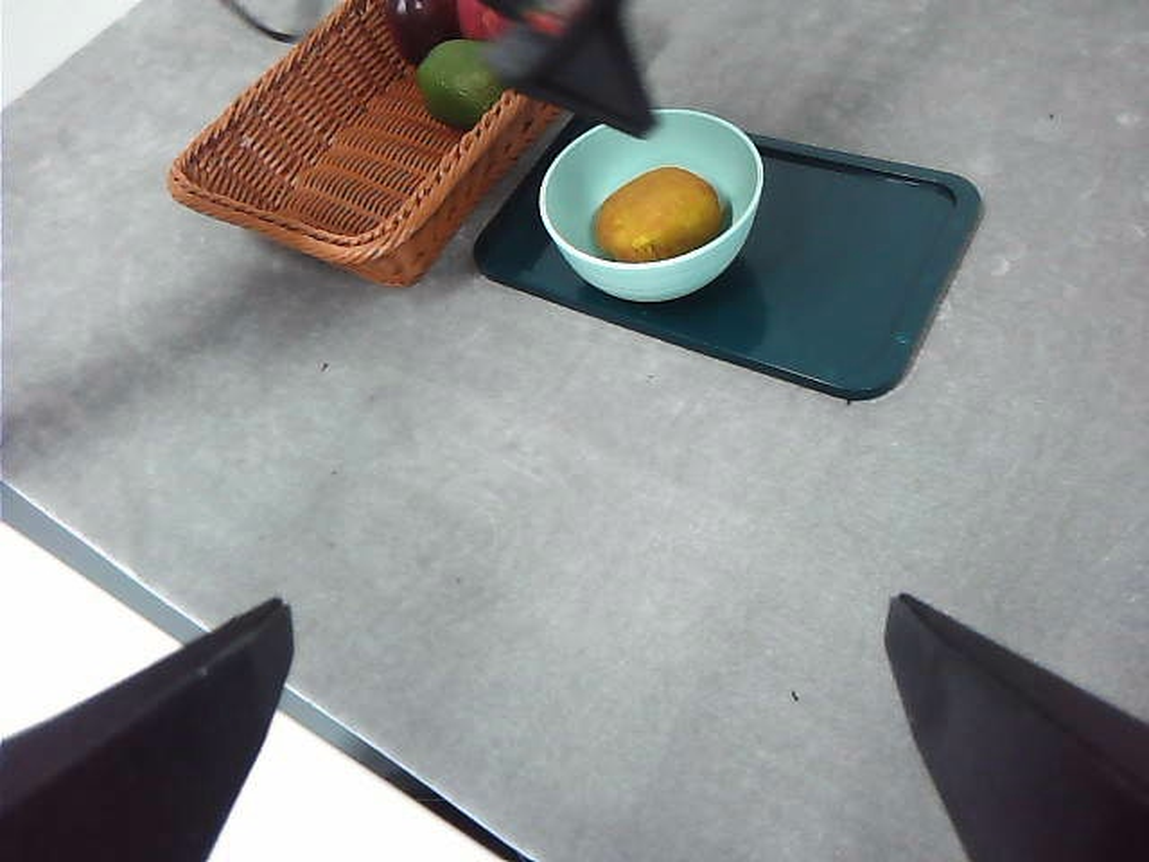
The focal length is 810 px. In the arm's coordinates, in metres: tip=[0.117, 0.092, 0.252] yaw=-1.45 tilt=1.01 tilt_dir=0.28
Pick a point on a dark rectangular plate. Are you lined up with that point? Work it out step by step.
Dark rectangular plate: pixel (844, 270)
Going straight down, the gripper lands at: (729, 859)
Gap right in the image: about 0.091 m
Gap up in the image: about 0.287 m
Image right, in the arm's axes = (cos(yaw), sin(yaw)) = (cos(-1.45), sin(-1.45)) = (0.121, -0.993)
Image up, in the arm's axes = (-sin(yaw), cos(yaw)) = (0.993, 0.121)
Move = gap right * image right + gap up * image up = 0.091 * (0.121, -0.993) + 0.287 * (0.993, 0.121) = (0.296, -0.056) m
New position = tip + move = (0.117, 0.092) + (0.296, -0.056) = (0.413, 0.036) m
Distance to move = sqrt(0.296^2 + (-0.056)^2) = 0.301 m
Lined up (within 0.02 m)? 0.301 >= 0.02, so no
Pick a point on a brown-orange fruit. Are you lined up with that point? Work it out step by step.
Brown-orange fruit: pixel (659, 214)
Going straight down, the gripper lands at: (729, 859)
Gap right in the image: about -0.004 m
Gap up in the image: about 0.306 m
Image right, in the arm's axes = (cos(yaw), sin(yaw)) = (cos(-1.45), sin(-1.45)) = (0.121, -0.993)
Image up, in the arm's axes = (-sin(yaw), cos(yaw)) = (0.993, 0.121)
Move = gap right * image right + gap up * image up = -0.004 * (0.121, -0.993) + 0.306 * (0.993, 0.121) = (0.303, 0.041) m
New position = tip + move = (0.117, 0.092) + (0.303, 0.041) = (0.420, 0.133) m
Distance to move = sqrt(0.303^2 + 0.041^2) = 0.306 m
Lined up (within 0.02 m)? 0.306 >= 0.02, so no
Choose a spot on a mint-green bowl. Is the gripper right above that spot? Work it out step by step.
Mint-green bowl: pixel (650, 277)
Going straight down, the gripper lands at: (729, 859)
Gap right in the image: about -0.011 m
Gap up in the image: about 0.262 m
Image right, in the arm's axes = (cos(yaw), sin(yaw)) = (cos(-1.45), sin(-1.45)) = (0.121, -0.993)
Image up, in the arm's axes = (-sin(yaw), cos(yaw)) = (0.993, 0.121)
Move = gap right * image right + gap up * image up = -0.011 * (0.121, -0.993) + 0.262 * (0.993, 0.121) = (0.259, 0.043) m
New position = tip + move = (0.117, 0.092) + (0.259, 0.043) = (0.376, 0.135) m
Distance to move = sqrt(0.259^2 + 0.043^2) = 0.263 m
Lined up (within 0.02 m)? 0.263 >= 0.02, so no
